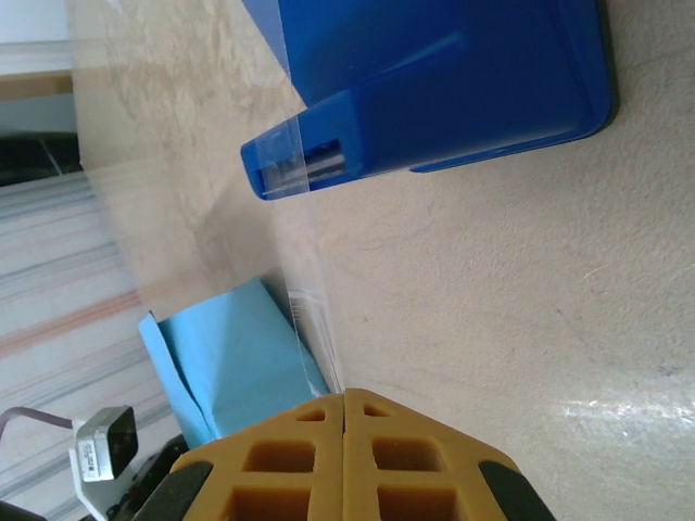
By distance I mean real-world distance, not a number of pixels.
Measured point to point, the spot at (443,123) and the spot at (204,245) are 33 cm apart.
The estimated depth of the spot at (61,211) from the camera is 81 cm.
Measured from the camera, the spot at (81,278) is 80 cm away.
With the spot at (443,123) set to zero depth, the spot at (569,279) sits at 5 cm.
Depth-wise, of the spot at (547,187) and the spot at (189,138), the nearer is the spot at (547,187).
